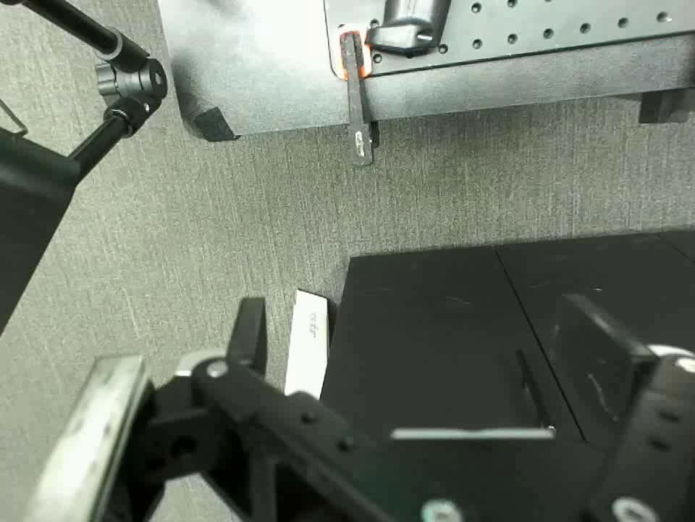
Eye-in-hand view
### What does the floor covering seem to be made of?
Woven carpet fabric

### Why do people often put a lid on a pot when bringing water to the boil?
The lid traps heat and steam, so the water boils faster.

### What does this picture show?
A black robotic gripper is seen from above in a room with grey carpet, with black flat panels below it and a grey surface with a row of holes near the top.

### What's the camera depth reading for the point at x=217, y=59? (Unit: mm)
around 460 mm

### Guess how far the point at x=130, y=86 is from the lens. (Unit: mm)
around 426 mm

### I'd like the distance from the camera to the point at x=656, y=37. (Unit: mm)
around 412 mm

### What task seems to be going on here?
No clear task is under way, as the gripper is open and does not appear to be holding anything.

